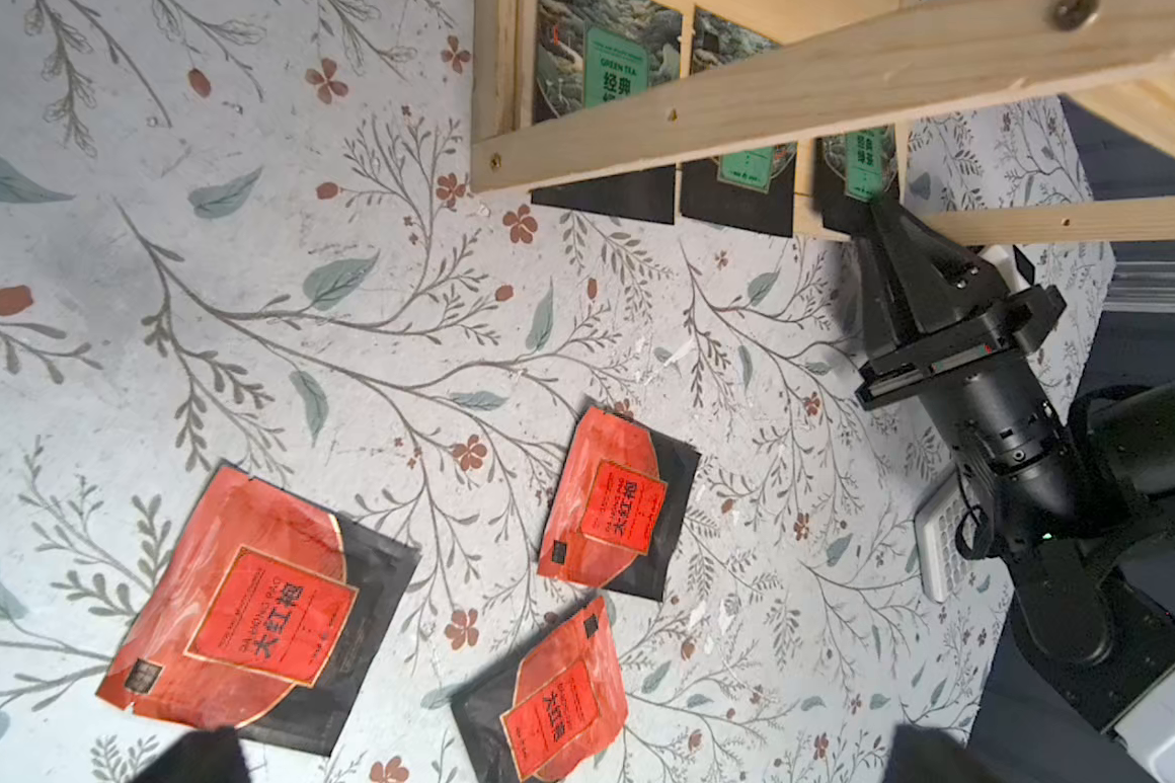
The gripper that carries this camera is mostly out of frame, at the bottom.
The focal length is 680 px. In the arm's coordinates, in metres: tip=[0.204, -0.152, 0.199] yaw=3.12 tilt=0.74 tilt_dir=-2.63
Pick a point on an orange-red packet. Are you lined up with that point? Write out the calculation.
Orange-red packet: at (629, 468)
Spot straight below the gripper: (234, 481)
Offset right in the picture ≈ 0.182 m
Offset up in the picture ≈ -0.023 m
Picture right, in the arm's axes = (cos(yaw), sin(yaw)) = (cos(3.12), sin(3.12)) = (-1.000, 0.022)
Picture up, in the arm's axes = (-sin(yaw), cos(yaw)) = (-0.022, -1.000)
Move = offset right × picture right + offset up × picture up = 0.182 × (-1.000, 0.022) + (-0.023) × (-0.022, -1.000) = (-0.181, 0.027) m
Target = tip + move = (0.204, -0.152) + (-0.181, 0.027) = (0.023, -0.125) m
Distance to move = √((-0.181)² + 0.027²) = 0.183 m
Lined up (within 0.02 m)? 0.183 ≥ 0.02, so no
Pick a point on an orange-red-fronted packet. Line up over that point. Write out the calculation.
Orange-red-fronted packet: at (250, 645)
Spot straight below the gripper: (234, 481)
Offset right in the picture ≈ 0.001 m
Offset up in the picture ≈ -0.056 m
Picture right, in the arm's axes = (cos(yaw), sin(yaw)) = (cos(3.12), sin(3.12)) = (-1.000, 0.022)
Picture up, in the arm's axes = (-sin(yaw), cos(yaw)) = (-0.022, -1.000)
Move = offset right × picture right + offset up × picture up = 0.001 × (-1.000, 0.022) + (-0.056) × (-0.022, -1.000) = (0.000, 0.056) m
Target = tip + move = (0.204, -0.152) + (0.000, 0.056) = (0.204, -0.096) m
Distance to move = √(0.000² + 0.056²) = 0.056 m
Lined up to begin with (within 0.02 m)? 0.056 ≥ 0.02, so no
